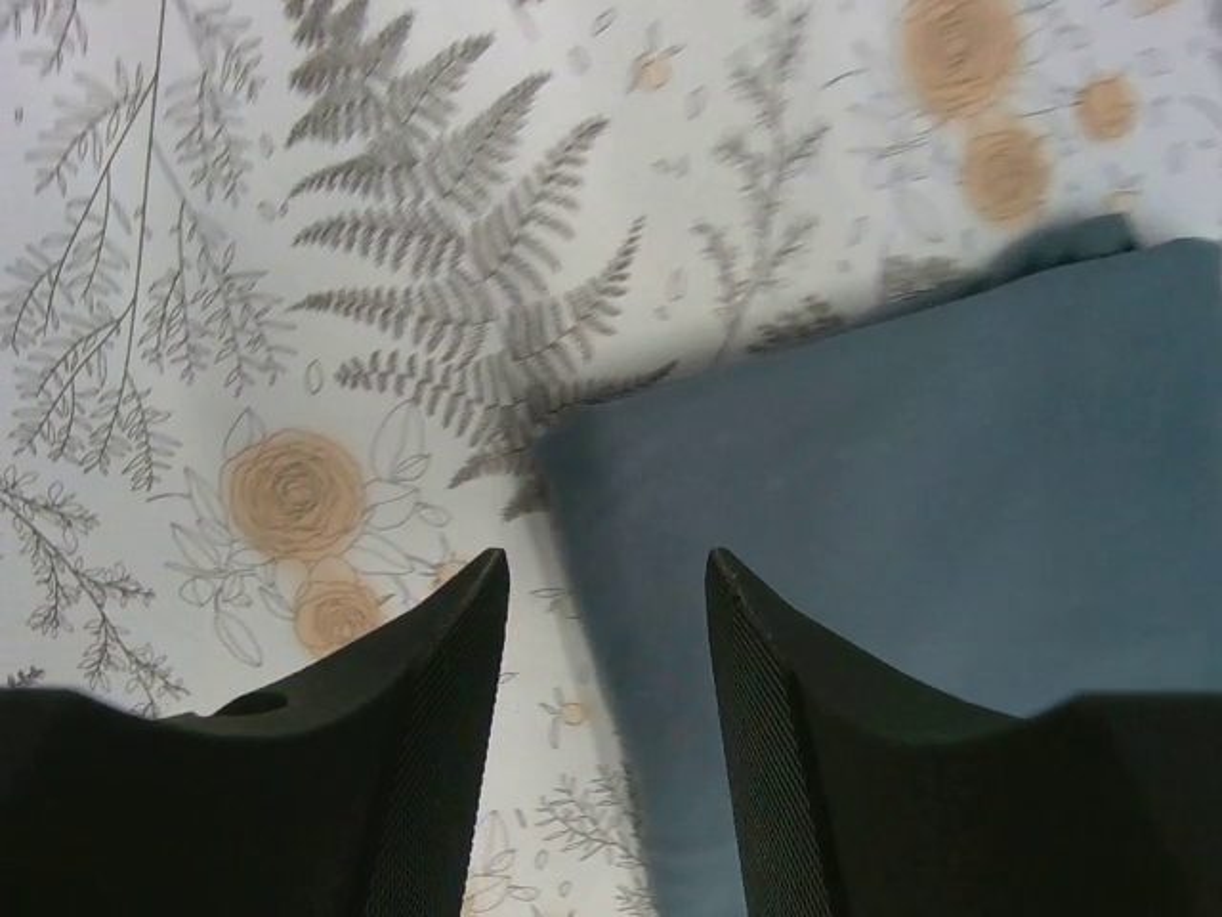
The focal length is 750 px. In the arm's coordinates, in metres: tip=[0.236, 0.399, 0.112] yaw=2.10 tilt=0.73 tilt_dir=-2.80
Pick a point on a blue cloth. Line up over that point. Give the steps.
Blue cloth: pixel (974, 482)
Spot straight below the gripper: (571, 502)
Error right in the image ≈ 0.120 m
Error up in the image ≈ 0.003 m
Image right, in the arm's axes = (cos(yaw), sin(yaw)) = (cos(2.10), sin(2.10)) = (-0.505, 0.863)
Image up, in the arm's axes = (-sin(yaw), cos(yaw)) = (-0.863, -0.505)
Move = error right × image right + error up × image up = 0.120 × (-0.505, 0.863) + 0.003 × (-0.863, -0.505) = (-0.063, 0.102) m
Goal = tip + move = (0.236, 0.399) + (-0.063, 0.102) = (0.173, 0.501) m
Length of the move = √((-0.063)² + 0.102²) = 0.120 m
Lined up to begin with (within 0.02 m)? 0.120 ≥ 0.02, so no
